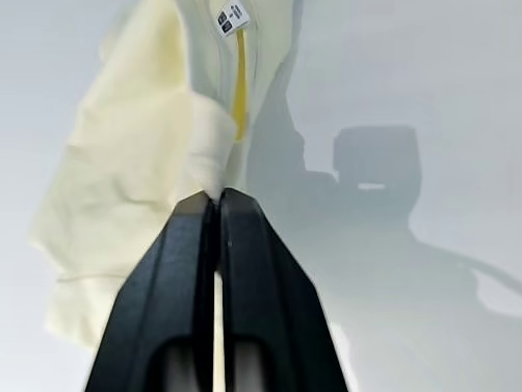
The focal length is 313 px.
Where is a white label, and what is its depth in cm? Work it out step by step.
Location: (234, 16)
Edge pixels: (223, 6), (237, 29)
Span in the image = √((237 − 223)² + (29 − 6)²) = 27 px
True span ≈ 1.4 cm
Distance from the camera = focal length × true span / span in the image = 313 × 1.4 / 27 = 16.2 cm
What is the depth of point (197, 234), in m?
0.071
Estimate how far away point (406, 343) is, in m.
0.164
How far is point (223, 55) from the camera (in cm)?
14.1
